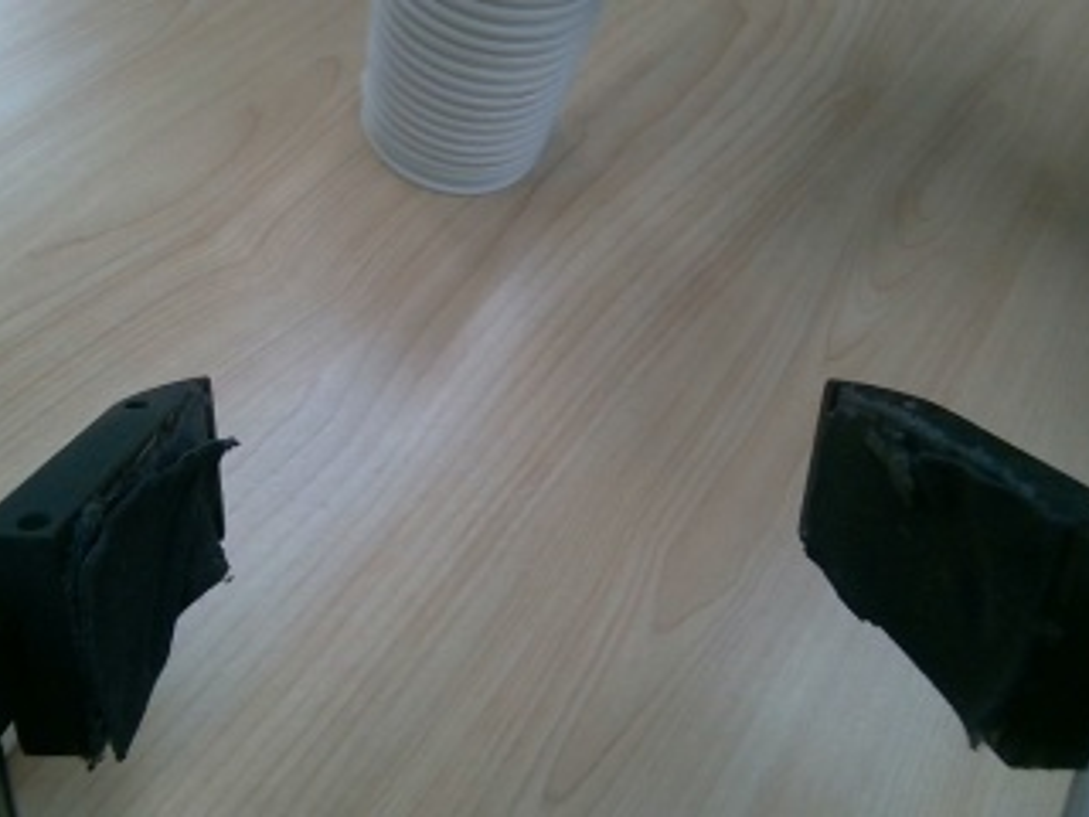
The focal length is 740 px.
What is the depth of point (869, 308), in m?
0.289
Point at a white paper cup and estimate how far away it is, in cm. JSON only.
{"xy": [471, 66], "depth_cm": 22.5}
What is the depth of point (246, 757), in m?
0.188
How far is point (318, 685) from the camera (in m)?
0.198
